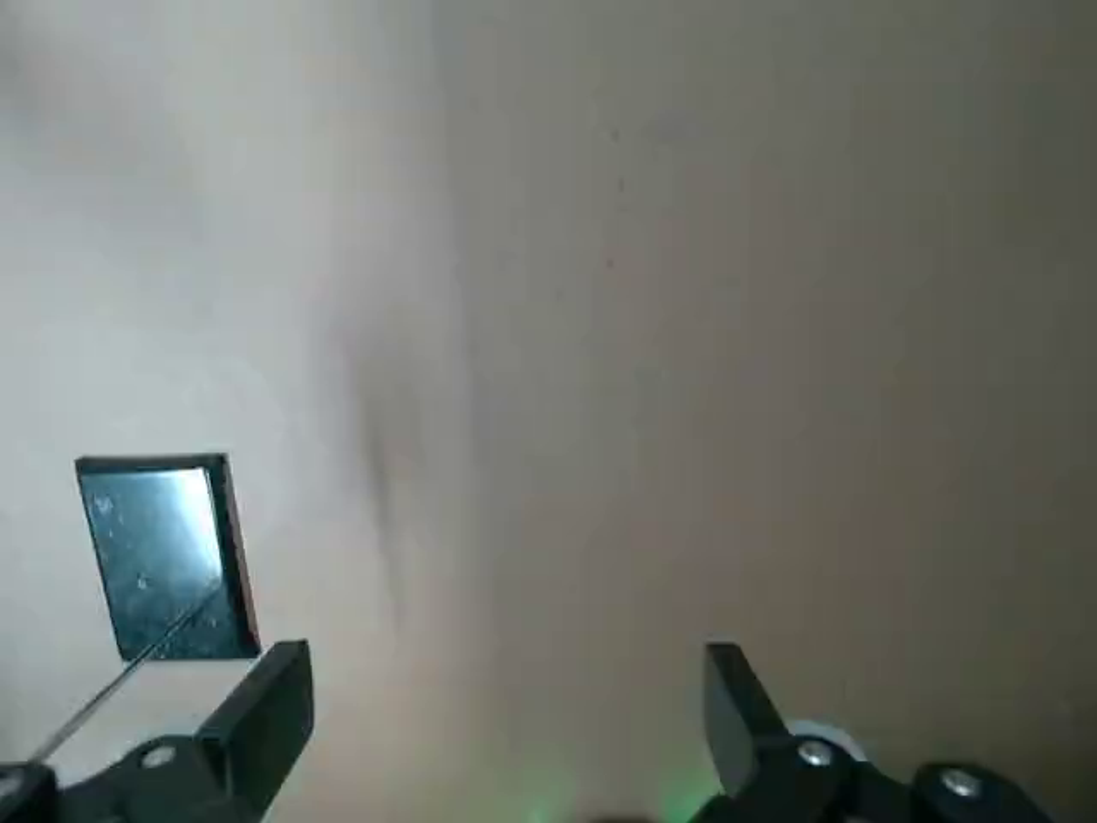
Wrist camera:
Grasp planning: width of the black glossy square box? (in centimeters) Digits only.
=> 13.0
